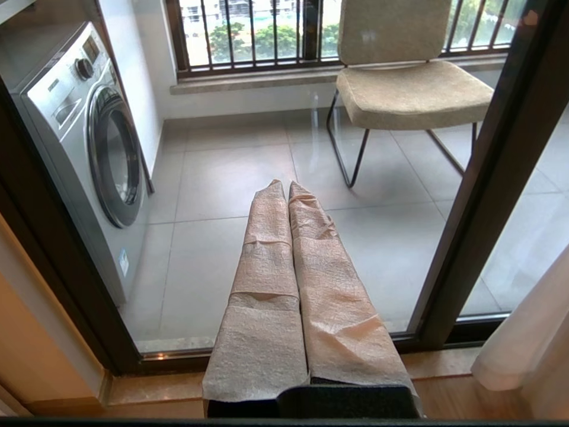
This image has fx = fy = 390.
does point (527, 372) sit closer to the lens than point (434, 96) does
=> yep
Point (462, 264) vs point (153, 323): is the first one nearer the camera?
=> yep
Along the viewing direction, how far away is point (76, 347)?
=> 0.96 m
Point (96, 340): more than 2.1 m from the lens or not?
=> nope
